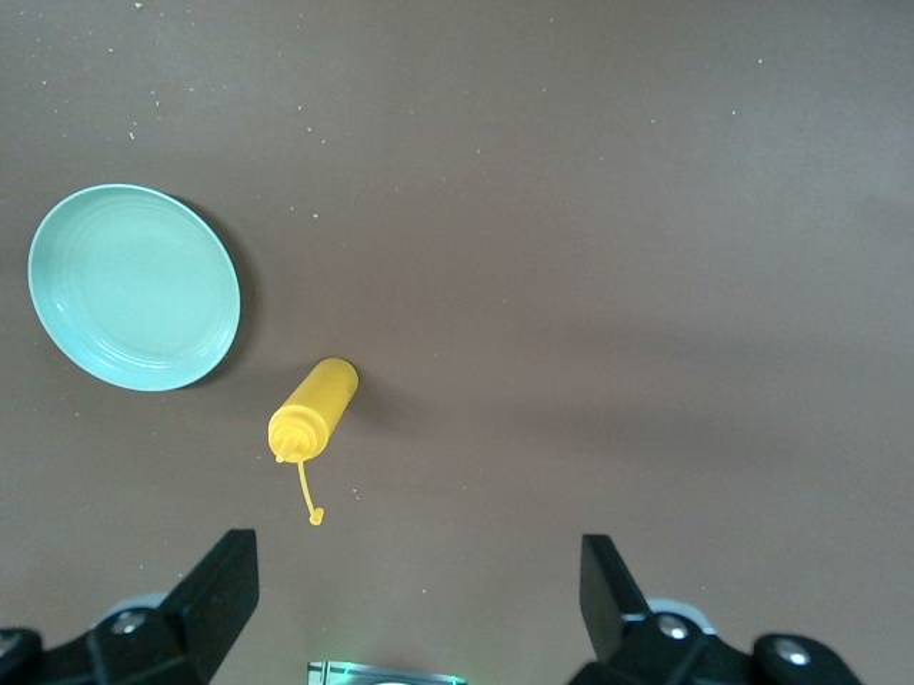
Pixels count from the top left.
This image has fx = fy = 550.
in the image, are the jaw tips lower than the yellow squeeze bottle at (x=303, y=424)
Yes.

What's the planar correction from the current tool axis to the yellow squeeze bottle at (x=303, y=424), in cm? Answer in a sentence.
In the gripper's frame, pointing the fingers straight at the yellow squeeze bottle at (x=303, y=424) calls for a shift of 10.6 centimeters left and 3.1 centimeters down.

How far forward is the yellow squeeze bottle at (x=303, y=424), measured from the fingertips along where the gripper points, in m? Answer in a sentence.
Counting only the direction the gripper points, the yellow squeeze bottle at (x=303, y=424) is ahead of the jaw tips by 0.256 meters.

